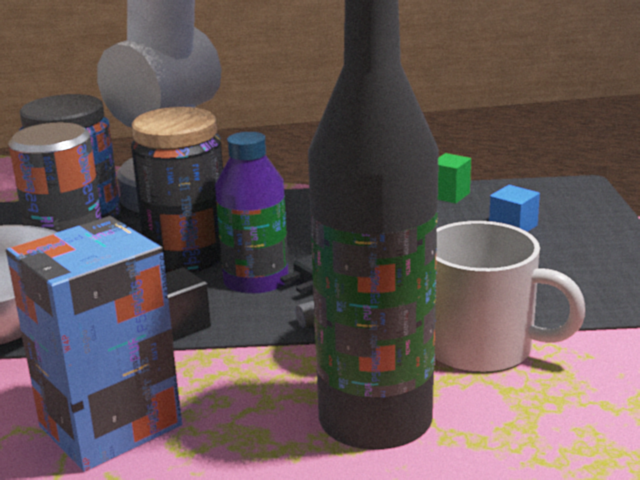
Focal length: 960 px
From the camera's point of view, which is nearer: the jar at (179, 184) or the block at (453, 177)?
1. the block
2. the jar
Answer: 2.
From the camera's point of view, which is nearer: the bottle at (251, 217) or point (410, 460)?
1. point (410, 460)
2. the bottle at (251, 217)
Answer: 1.
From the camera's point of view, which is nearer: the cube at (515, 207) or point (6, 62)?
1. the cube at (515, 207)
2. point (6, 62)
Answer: 1.
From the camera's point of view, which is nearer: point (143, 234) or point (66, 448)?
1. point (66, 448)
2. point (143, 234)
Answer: 1.
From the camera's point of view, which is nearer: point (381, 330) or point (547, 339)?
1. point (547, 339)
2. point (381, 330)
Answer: 2.
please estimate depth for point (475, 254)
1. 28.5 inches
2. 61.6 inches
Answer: 1.
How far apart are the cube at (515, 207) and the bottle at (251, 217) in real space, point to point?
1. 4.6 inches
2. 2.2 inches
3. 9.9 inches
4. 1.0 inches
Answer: 3.
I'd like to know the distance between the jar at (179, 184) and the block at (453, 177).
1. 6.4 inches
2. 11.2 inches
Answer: 2.
